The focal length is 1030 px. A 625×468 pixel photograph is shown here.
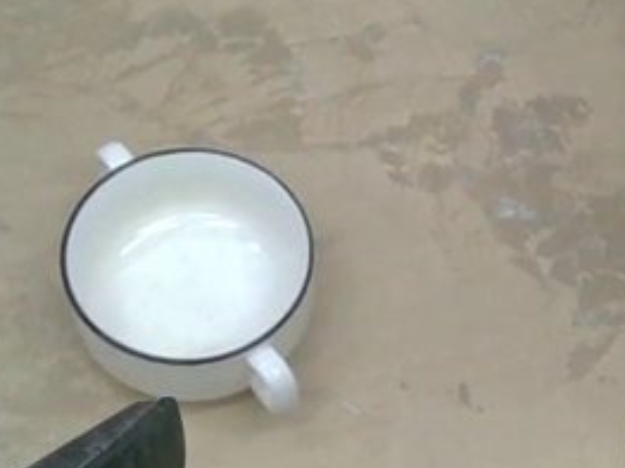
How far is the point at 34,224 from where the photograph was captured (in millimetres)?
521

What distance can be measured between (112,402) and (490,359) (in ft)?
0.576

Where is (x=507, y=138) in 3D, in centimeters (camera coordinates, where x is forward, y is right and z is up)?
(55.7, 10.8, 5.2)

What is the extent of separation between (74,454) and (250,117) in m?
0.445

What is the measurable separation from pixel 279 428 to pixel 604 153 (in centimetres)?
23.6

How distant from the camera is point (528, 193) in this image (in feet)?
1.766

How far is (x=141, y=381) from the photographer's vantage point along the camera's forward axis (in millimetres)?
450

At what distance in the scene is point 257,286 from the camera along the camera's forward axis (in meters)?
0.480

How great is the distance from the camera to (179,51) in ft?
1.905

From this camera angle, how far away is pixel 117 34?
1.918ft

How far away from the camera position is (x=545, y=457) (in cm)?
46.3

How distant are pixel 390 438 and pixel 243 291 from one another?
9.6cm

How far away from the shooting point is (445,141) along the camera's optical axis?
0.554 m

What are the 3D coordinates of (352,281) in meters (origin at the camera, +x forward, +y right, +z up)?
(0.509, 0.022, -0.024)

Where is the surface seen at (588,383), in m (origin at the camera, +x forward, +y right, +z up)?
(0.483, 0.134, -0.072)

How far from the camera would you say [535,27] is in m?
0.599
